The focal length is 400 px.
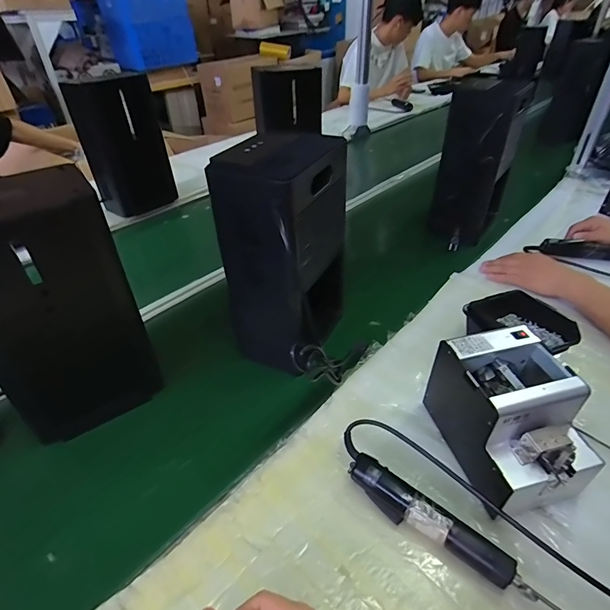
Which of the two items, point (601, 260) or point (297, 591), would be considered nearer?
point (297, 591)

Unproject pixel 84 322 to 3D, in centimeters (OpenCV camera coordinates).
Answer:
(-29.3, 2.3, 52.6)

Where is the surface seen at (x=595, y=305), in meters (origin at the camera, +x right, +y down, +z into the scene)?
(0.530, 0.002, 0.724)

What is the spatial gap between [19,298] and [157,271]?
615 mm

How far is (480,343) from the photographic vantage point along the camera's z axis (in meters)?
0.516

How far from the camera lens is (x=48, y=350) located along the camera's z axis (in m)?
0.518

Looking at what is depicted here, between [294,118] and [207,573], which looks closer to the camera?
[207,573]

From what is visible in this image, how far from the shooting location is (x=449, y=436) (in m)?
0.551

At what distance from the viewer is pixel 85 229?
0.459 m

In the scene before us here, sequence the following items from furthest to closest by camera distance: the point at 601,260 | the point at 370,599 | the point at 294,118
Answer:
1. the point at 294,118
2. the point at 601,260
3. the point at 370,599

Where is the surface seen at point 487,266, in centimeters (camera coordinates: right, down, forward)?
(40.5, -8.4, 88.2)

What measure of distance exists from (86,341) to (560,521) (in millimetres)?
647

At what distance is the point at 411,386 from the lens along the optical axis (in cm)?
64.4

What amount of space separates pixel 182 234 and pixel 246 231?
68.0 cm

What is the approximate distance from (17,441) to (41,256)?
0.327 m

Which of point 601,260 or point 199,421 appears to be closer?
point 199,421

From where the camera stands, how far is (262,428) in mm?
766

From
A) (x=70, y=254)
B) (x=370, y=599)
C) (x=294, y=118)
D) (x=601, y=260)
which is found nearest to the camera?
(x=370, y=599)

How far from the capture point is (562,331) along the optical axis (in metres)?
0.648

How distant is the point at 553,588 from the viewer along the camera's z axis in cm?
43.3

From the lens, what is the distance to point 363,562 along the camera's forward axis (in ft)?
1.466

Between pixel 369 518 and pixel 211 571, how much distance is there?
193 mm

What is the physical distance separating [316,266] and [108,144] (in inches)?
33.07
